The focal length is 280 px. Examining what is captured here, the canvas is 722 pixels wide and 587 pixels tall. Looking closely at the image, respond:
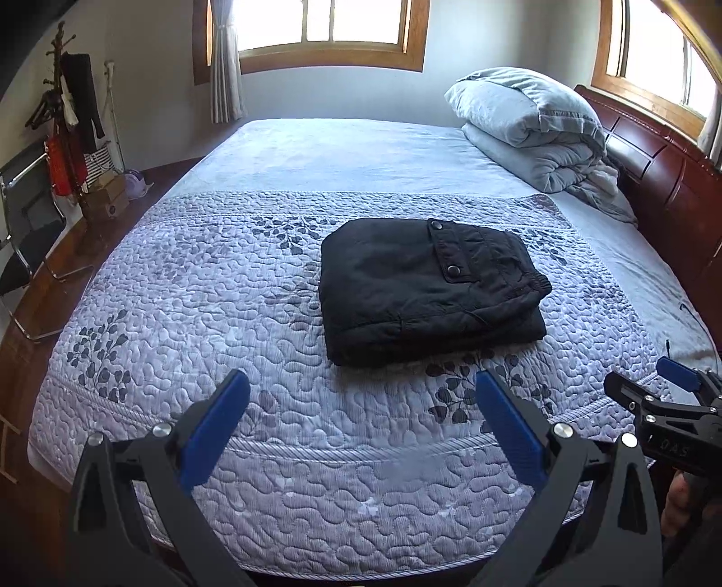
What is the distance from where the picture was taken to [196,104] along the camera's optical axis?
1355 millimetres

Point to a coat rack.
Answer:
(58, 75)

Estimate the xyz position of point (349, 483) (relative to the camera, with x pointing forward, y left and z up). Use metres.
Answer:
(0.248, 0.015, -0.189)

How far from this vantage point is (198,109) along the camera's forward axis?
1.386 m

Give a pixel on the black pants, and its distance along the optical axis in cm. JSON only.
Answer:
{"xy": [424, 289], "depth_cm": 34.7}

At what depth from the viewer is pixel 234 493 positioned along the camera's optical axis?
0.220 metres

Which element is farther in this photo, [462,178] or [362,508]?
[462,178]

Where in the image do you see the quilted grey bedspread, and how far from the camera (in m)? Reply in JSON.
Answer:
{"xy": [225, 316], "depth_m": 0.369}

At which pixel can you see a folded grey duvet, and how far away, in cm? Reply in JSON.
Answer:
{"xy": [532, 131], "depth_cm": 76.9}

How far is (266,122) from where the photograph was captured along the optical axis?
115.6cm

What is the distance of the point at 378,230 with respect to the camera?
0.408 meters

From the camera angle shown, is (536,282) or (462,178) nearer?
(536,282)

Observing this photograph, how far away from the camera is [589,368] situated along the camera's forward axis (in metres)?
0.344

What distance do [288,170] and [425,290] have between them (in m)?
0.678

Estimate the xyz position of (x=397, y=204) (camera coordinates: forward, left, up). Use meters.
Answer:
(0.666, -0.084, 0.244)

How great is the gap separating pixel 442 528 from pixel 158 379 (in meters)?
0.386

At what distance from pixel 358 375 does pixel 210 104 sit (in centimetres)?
209.4

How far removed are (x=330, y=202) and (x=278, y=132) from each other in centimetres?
71.2

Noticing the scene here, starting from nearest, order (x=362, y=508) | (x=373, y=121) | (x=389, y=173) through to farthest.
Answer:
(x=362, y=508)
(x=389, y=173)
(x=373, y=121)

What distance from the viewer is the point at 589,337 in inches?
15.14

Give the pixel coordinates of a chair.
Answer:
[27,235]

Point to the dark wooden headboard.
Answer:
(668, 181)

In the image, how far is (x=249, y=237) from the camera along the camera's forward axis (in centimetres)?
51.5
